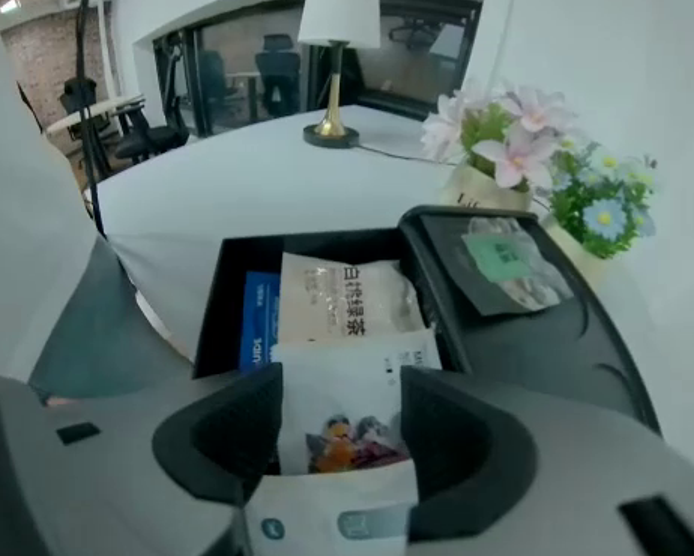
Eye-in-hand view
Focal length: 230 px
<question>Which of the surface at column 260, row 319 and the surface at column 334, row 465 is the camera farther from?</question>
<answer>I'd go with the surface at column 260, row 319.</answer>
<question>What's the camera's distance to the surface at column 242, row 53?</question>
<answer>That's 137.5 centimeters.</answer>
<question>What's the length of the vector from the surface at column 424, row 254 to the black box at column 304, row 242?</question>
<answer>I get 8.1 centimeters.</answer>
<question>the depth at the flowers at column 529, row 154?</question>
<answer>Its depth is about 15.7 centimeters.</answer>
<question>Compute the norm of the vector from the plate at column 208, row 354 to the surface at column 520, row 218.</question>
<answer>I can't tell, because I don't see any plate.</answer>
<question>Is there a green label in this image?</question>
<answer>Yes.</answer>
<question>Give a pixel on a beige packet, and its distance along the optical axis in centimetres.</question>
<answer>column 349, row 296, 14.6 centimeters</answer>
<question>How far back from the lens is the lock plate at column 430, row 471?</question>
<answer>I can't spot any lock plate.</answer>
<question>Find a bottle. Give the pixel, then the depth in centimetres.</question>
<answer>I can't spot any bottle.</answer>
